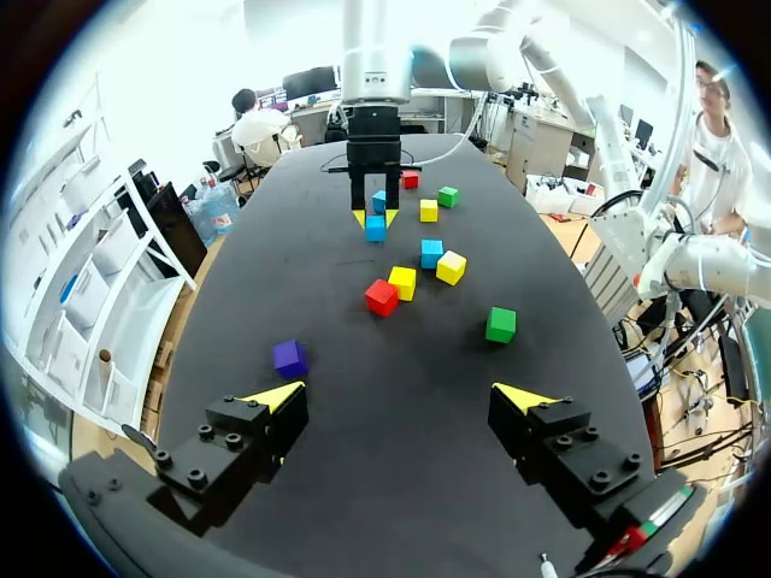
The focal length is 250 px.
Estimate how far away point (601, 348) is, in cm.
26.6
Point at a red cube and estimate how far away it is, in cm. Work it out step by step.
Position in the image: (381, 295)
Edges: (374, 310), (389, 284)
Size in pixels = √((389 − 374)² + (310 − 284)²) = 30 px
Actual size ≈ 3.7 cm
Distance from the camera = focal length × actual size / size in pixels = 250 × 3.7 / 30 = 30.8 cm
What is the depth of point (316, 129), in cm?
241.2
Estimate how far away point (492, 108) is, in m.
1.949
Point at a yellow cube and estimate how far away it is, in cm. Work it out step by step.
Position in the image: (451, 267)
Edges: (444, 280), (457, 254)
Size in pixels = √((457 − 444)² + (280 − 254)²) = 29 px
Actual size ≈ 4.0 cm
Distance from the camera = focal length × actual size / size in pixels = 250 × 4.0 / 29 = 34.5 cm
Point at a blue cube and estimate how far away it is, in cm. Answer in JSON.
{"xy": [431, 249], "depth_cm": 35.3}
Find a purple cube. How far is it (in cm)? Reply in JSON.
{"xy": [290, 364], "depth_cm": 25.1}
